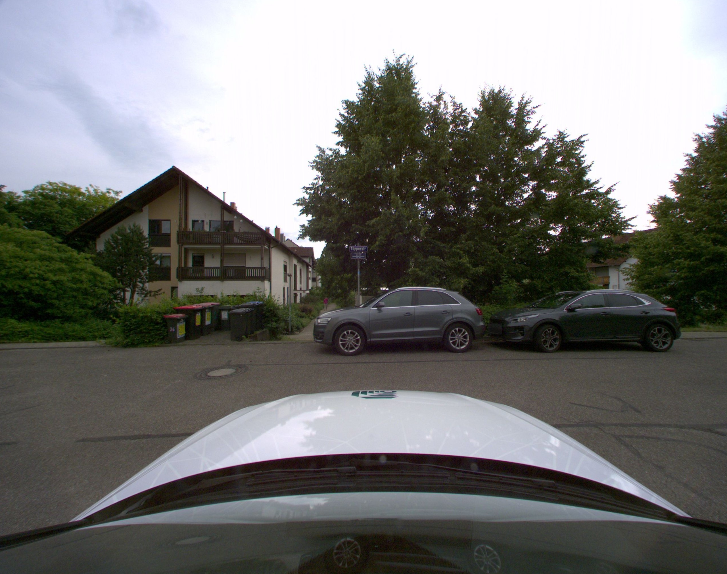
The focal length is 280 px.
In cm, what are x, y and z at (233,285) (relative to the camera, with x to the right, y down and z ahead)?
(-1027, -13, 2211)

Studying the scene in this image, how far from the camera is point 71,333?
1195 cm

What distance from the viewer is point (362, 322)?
6410mm

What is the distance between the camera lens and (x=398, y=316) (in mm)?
6446

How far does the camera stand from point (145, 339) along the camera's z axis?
8272 mm

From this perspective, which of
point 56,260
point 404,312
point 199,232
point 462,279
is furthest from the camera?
point 199,232

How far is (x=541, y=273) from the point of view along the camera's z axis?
11.1 meters

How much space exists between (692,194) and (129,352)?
82.1 feet

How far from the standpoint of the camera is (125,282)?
16.1 m

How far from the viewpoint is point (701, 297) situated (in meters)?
12.9

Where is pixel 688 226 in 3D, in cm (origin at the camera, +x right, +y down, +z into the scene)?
(1718, -317, 1408)

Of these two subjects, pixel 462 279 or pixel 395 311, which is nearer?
pixel 395 311

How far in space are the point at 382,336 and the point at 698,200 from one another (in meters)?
17.9

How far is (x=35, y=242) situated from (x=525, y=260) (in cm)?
2181

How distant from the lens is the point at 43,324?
37.4 ft

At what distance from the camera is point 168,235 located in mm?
23073

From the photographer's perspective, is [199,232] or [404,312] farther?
[199,232]

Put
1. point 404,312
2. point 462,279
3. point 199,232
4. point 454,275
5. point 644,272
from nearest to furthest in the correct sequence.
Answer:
point 404,312 < point 454,275 < point 462,279 < point 644,272 < point 199,232

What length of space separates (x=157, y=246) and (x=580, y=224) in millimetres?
28495

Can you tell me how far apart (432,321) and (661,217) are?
58.2ft

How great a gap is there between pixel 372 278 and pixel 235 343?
613cm

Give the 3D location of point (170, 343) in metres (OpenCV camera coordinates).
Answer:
(-5.74, 1.68, 8.37)

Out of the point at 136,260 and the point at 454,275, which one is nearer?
the point at 454,275
